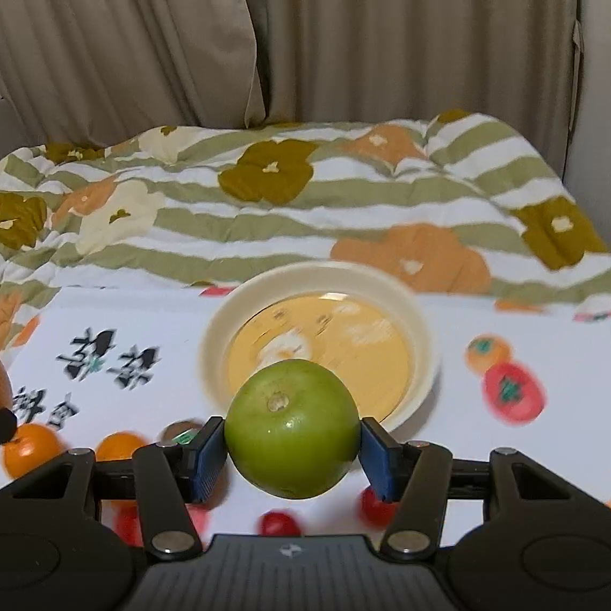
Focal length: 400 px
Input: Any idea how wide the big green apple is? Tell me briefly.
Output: The width of the big green apple is 4.5 cm.
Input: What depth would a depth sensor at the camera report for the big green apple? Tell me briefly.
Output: Along the camera's viewing axis, the big green apple is 12.1 cm out.
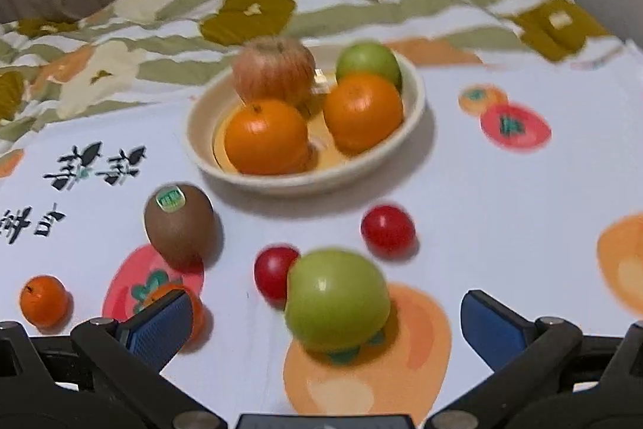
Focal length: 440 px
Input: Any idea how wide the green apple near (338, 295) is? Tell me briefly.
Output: The width of the green apple near (338, 295) is 5.2 cm.
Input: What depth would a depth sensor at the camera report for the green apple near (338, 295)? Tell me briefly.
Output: Along the camera's viewing axis, the green apple near (338, 295) is 21.0 cm out.
